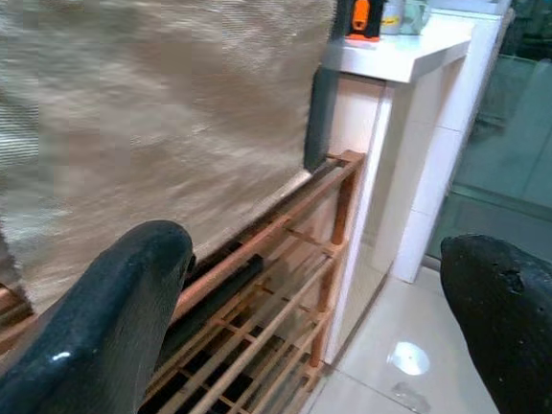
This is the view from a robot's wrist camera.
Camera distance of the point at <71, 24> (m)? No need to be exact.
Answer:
0.19 metres
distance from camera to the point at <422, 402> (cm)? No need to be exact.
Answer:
92 centimetres
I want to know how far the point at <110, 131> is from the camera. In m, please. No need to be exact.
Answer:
0.23 metres
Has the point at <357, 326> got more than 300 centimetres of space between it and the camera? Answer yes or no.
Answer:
no
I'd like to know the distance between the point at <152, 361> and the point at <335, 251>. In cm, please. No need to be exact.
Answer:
65 centimetres
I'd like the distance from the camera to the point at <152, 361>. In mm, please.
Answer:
86 millimetres
